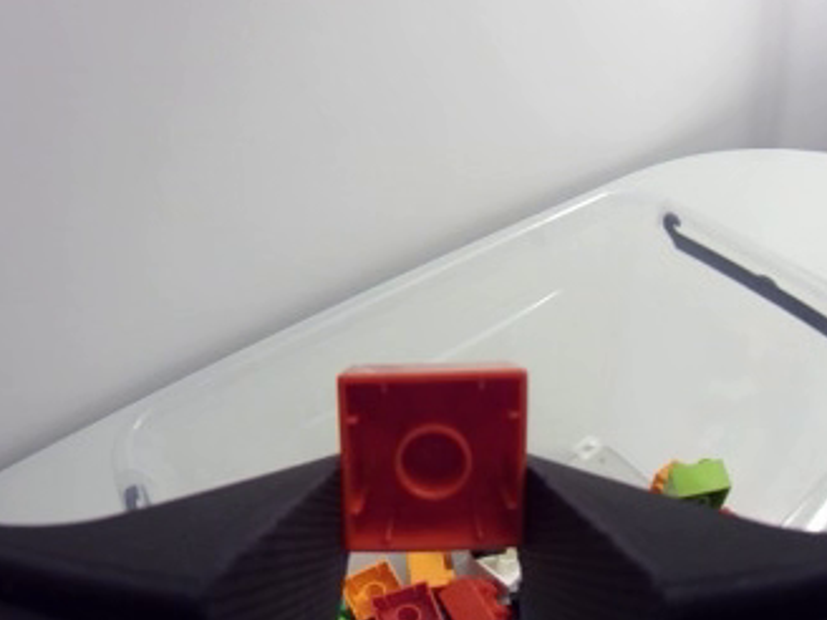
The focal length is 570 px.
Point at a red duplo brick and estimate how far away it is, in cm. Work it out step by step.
Position in the image: (434, 452)
Edge pixels: (340, 462), (524, 458)
Size in pixels = sqrt((524 - 340)^2 + (462 - 458)^2) = 184 px
Actual size: about 3.2 cm
Distance from the camera = focal length * actual size / size in pixels = 570 * 3.2 / 184 = 9.9 cm
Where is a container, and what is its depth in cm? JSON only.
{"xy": [790, 338], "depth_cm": 23.1}
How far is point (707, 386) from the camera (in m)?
0.289
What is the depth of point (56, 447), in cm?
42.4
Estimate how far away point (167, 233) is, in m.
0.425
